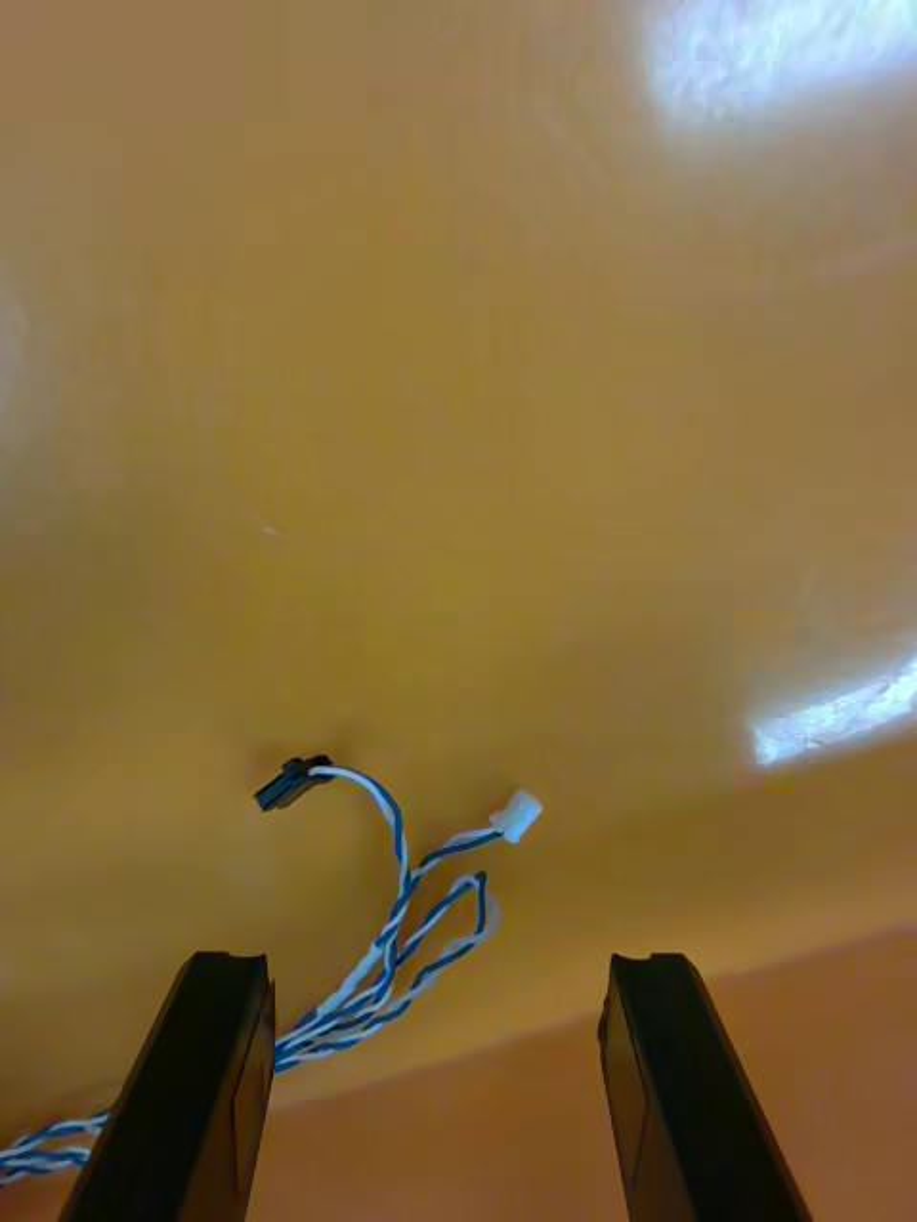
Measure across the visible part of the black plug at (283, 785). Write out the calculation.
Physical size ≈ 1.3 cm
Endpoints: (258, 801), (329, 759)
Apparent size = √((329 − 258)² + (801 − 759)²) = 82 px
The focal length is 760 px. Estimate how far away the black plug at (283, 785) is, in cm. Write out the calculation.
Depth = focal length × physical size / apparent size = 760 × 1.3 / 82 = 12.0 cm
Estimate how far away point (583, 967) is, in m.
0.155
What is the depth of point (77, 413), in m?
0.108
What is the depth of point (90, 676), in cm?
12.3
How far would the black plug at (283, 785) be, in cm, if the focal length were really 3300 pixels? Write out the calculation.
Depth = focal length × physical size / apparent size = 3300 × 1.3 / 82 = 52.3 cm
